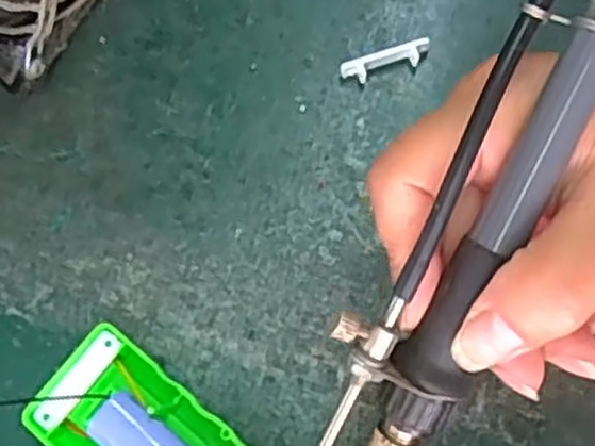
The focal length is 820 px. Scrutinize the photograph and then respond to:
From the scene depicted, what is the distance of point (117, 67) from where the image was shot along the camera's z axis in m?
0.329

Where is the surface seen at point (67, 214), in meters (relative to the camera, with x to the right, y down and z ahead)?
(-0.087, -0.004, 0.313)

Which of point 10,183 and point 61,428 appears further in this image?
point 10,183

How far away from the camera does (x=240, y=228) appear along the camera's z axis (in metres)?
0.311

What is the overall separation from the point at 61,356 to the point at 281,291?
0.082 meters

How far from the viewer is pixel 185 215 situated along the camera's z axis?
1.028 ft

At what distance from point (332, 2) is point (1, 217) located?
0.156 metres

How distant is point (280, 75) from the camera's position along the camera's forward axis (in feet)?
1.066

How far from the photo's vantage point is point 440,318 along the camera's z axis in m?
0.206

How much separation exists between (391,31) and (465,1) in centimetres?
3.3

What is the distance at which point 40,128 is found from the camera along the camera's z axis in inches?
12.66

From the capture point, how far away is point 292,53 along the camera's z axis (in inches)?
12.83

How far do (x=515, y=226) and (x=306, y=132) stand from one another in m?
0.134

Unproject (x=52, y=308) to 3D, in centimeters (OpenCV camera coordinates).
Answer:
(-8.9, 3.0, 30.5)

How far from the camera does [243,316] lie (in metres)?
0.303

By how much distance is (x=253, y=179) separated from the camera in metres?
0.316

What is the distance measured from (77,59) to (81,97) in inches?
0.67

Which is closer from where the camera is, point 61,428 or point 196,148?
point 61,428

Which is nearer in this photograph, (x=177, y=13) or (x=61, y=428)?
(x=61, y=428)

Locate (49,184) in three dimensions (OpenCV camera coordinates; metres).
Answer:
(-0.095, -0.015, 0.317)

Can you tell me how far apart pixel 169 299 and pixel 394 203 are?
4.94 inches
